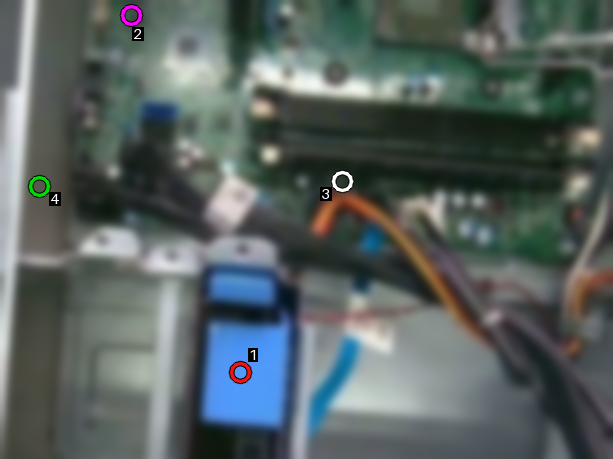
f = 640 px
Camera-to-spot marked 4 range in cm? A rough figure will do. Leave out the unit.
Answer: 23
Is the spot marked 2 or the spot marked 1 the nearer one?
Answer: spot marked 1
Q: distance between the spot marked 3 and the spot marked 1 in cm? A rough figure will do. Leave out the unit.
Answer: 16
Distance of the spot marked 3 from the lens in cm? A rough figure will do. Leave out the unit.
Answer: 31
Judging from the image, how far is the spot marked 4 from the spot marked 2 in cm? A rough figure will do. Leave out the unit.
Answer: 12
